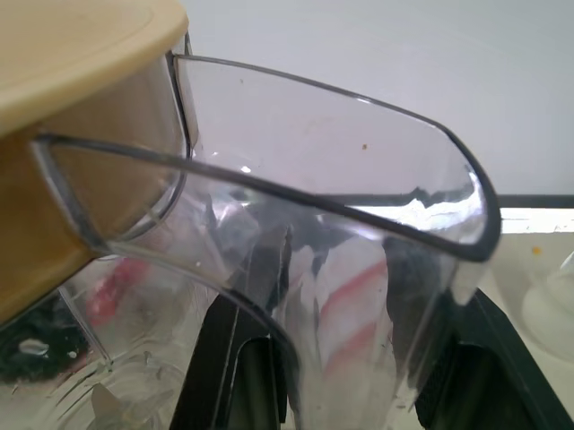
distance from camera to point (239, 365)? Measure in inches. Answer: 2.5 inches
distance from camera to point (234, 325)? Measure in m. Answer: 0.065 metres
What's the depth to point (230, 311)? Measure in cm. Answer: 6.3 centimetres
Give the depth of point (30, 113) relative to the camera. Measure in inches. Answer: 4.8 inches
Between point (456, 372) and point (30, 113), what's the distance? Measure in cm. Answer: 15.0 centimetres
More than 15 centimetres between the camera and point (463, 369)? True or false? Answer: false
